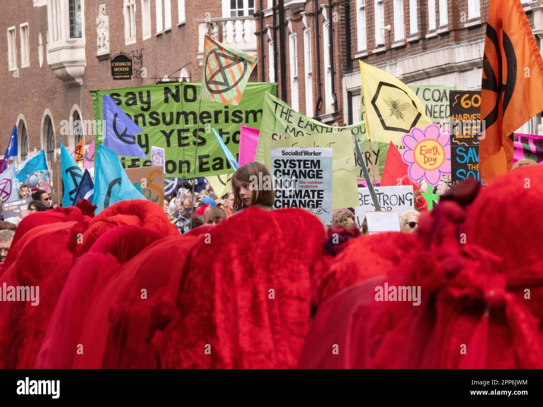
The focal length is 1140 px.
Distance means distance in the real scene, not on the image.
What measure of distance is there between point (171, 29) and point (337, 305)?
4339cm

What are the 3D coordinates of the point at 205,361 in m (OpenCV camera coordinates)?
(-0.17, 0.41, 2.97)

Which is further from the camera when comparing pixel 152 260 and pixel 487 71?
pixel 487 71

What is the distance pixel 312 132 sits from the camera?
15.1 m

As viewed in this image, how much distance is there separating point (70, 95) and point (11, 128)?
7565 millimetres

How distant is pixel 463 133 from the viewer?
10.2 meters

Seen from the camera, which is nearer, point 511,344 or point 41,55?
point 511,344

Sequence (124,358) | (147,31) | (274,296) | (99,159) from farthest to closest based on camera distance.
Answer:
(147,31) → (99,159) → (124,358) → (274,296)

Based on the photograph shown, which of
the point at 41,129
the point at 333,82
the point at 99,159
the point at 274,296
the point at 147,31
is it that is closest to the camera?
the point at 274,296

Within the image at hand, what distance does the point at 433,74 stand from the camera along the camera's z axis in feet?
84.4

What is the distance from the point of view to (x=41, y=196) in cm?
1331

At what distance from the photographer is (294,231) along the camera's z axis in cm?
294

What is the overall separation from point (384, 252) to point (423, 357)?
42 cm

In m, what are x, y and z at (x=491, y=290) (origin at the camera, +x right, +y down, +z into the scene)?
(0.41, 0.16, 2.11)

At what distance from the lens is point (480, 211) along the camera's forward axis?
217cm

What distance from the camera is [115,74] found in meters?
47.5

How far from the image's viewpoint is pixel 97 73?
53.5 metres

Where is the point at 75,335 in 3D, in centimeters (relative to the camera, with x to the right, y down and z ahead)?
(-67, 45, 388)

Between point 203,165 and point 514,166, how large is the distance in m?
7.01

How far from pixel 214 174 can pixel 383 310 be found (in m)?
12.7

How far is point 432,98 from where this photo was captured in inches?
728

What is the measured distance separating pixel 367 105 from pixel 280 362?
11.0m

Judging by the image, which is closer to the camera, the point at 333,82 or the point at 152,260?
the point at 152,260
